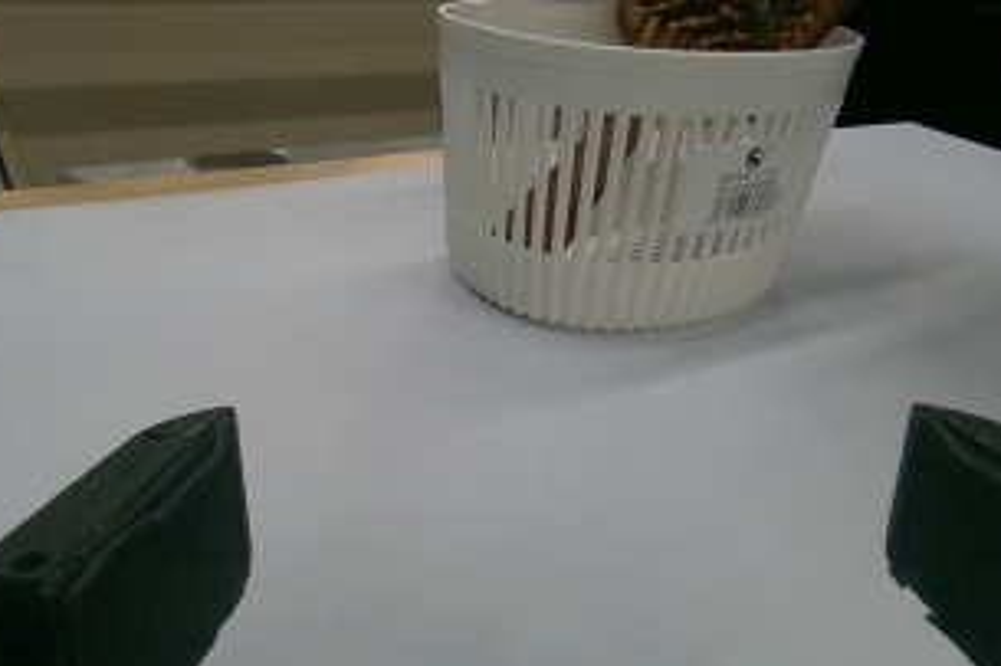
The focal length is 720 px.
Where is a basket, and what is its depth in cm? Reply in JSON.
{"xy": [638, 182], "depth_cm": 23.4}
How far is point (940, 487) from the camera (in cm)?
8.2
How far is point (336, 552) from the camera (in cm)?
17.9
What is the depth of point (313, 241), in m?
0.334
